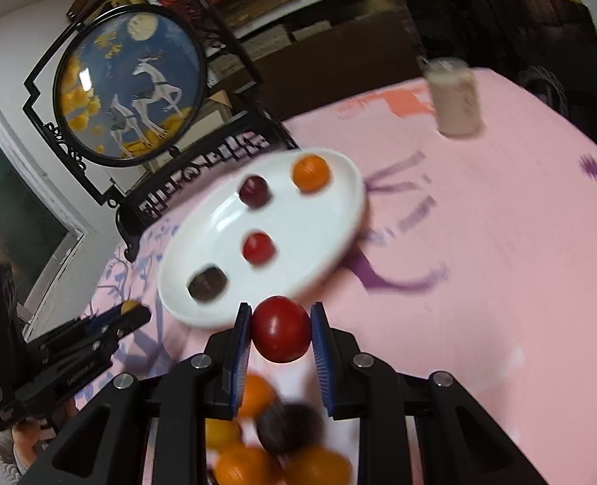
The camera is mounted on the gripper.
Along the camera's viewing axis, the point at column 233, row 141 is 0.445 m out.
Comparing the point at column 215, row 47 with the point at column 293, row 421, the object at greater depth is the point at column 215, row 47.
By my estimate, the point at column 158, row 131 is 0.395 m from the camera.
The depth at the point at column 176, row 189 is 0.476 m.
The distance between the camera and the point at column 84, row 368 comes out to 0.113 m.
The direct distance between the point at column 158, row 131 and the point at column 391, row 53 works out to 0.893 m.
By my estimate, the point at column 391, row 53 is 0.784 m from the camera.
